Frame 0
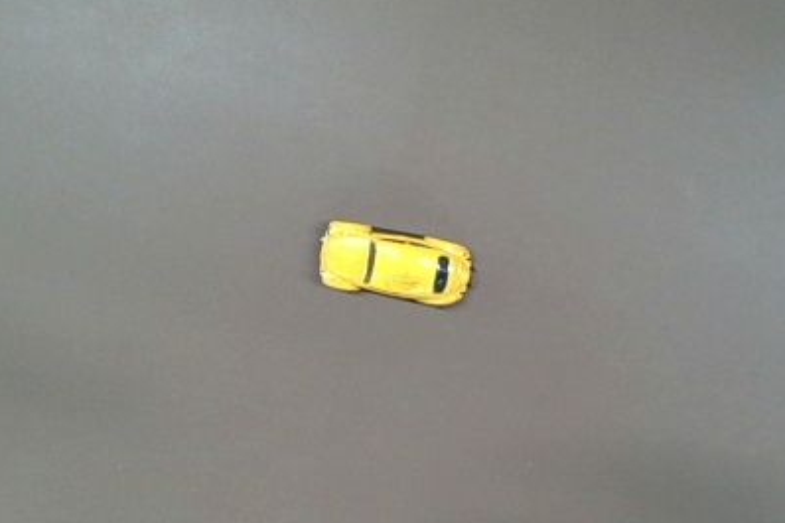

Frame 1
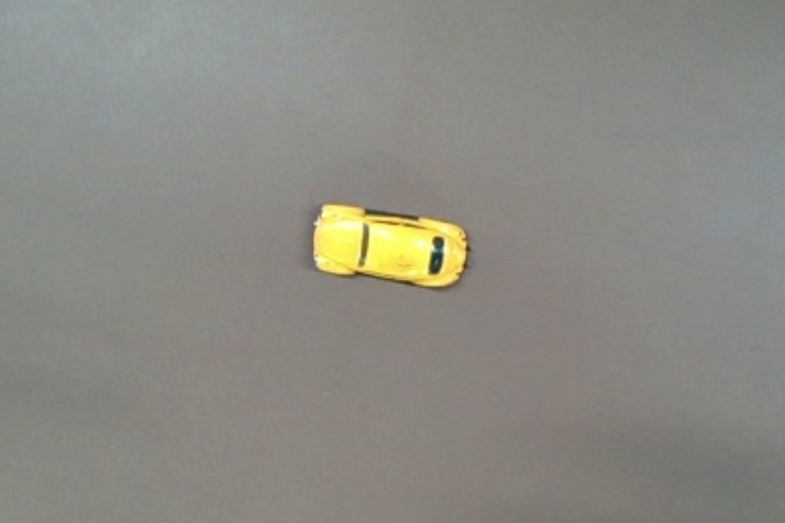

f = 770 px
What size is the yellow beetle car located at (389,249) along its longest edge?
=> 10.8 cm.
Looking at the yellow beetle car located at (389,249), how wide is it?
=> 4.6 cm.
